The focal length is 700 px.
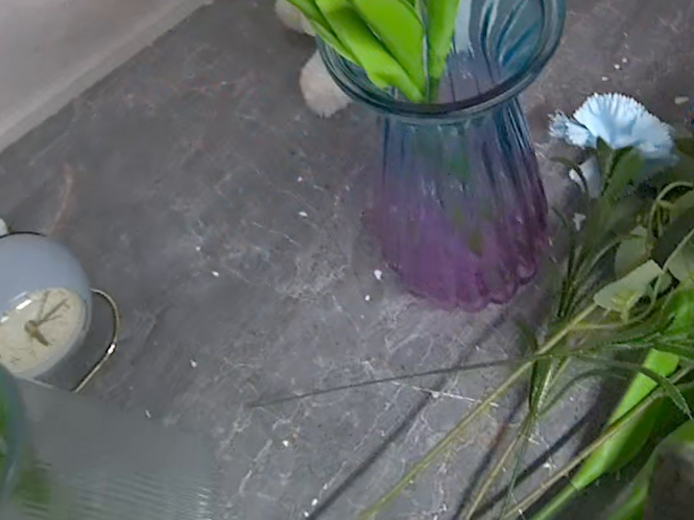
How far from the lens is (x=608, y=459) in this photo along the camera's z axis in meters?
0.402

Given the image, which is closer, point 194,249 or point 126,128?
point 194,249

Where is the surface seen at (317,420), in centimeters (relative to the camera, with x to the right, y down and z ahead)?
(-1.9, 8.6, 45.2)

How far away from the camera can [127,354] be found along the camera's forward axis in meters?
0.489

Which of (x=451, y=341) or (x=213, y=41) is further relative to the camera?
(x=213, y=41)

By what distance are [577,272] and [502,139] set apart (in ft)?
0.444

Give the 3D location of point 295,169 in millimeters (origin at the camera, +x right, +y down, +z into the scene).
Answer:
(-39, -66, 518)

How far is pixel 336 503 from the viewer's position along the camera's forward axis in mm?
434

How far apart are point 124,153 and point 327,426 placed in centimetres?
25.9

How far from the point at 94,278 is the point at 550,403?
12.48 inches

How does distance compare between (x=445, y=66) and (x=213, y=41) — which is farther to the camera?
(x=213, y=41)

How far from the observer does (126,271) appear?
1.680 feet

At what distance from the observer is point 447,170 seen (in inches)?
13.25

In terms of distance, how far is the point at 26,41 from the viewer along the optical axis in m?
0.560

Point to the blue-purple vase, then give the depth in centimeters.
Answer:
(458, 154), 32.7 centimeters

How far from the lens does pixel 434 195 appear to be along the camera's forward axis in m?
0.351

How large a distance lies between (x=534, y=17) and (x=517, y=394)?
225 mm

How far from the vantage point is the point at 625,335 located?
0.395 metres
